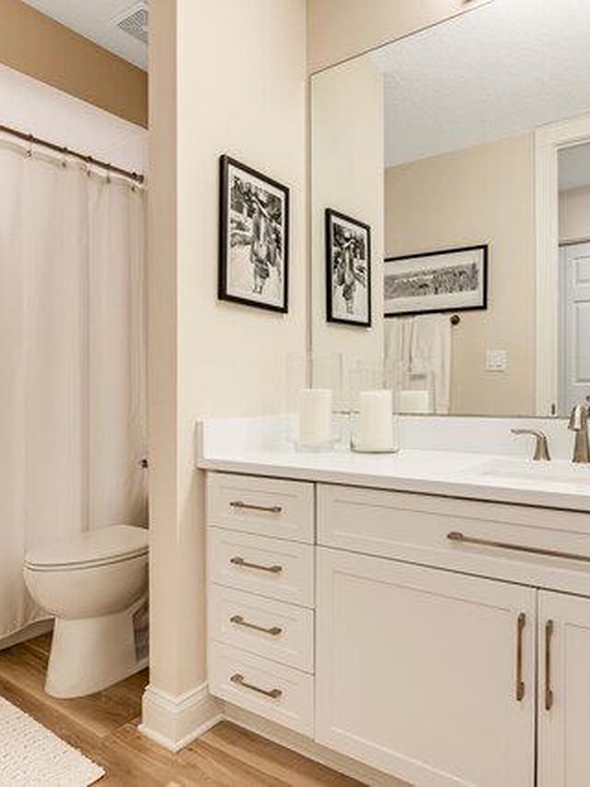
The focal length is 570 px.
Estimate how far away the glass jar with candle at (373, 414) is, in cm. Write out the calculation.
Edges: (372, 364), (374, 453)
Actual size ~ 27.4 cm
Size in the image = sqrt((374 - 372)**2 + (453 - 364)**2) = 89 px
Distance = focal length * actual size / size in the image = 570 * 27.4 / 89 = 175.5 cm
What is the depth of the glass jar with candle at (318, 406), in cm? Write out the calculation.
Edges: (312, 354), (314, 451)
Actual size ~ 33.5 cm
Size in the image = sqrt((314 - 312)**2 + (451 - 354)**2) = 97 px
Distance = focal length * actual size / size in the image = 570 * 33.5 / 97 = 196.9 cm
